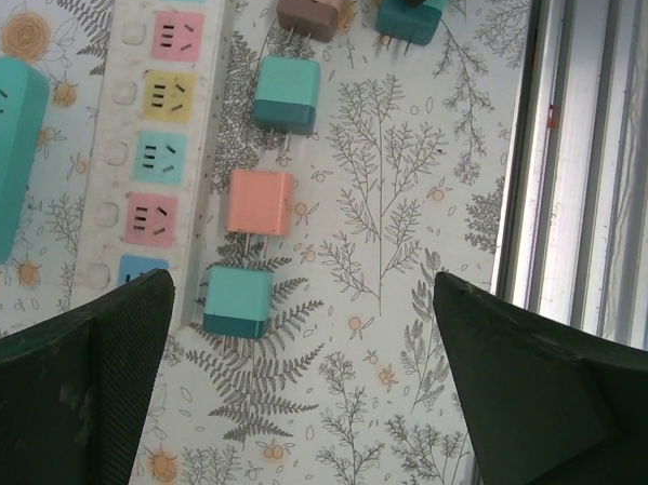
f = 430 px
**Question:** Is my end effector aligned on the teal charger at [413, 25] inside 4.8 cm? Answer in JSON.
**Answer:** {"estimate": false}

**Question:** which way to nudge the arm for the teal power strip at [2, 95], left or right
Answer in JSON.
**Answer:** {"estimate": "left"}

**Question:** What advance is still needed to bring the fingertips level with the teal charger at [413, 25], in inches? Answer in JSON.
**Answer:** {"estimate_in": 8.1}

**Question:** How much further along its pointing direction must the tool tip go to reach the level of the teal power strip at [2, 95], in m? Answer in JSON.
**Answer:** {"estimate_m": 0.174}

